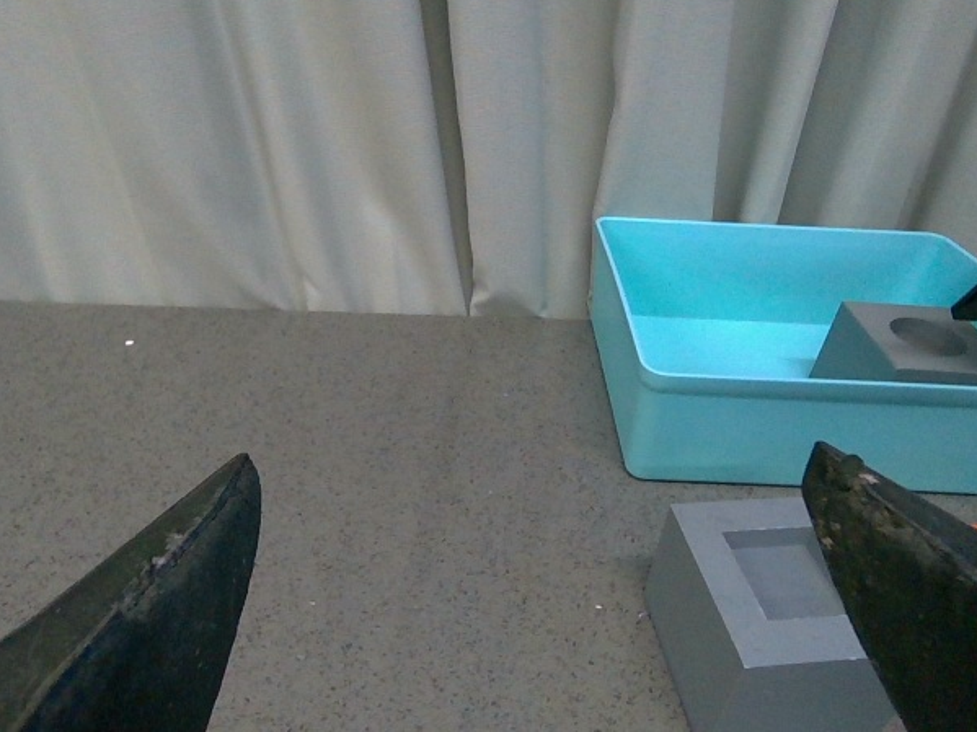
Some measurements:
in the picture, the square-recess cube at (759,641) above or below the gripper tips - below
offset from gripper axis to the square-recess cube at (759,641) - right 11.9 centimeters / down 18.2 centimeters
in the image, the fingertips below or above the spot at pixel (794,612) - above
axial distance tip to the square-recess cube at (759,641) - 10.0 centimeters
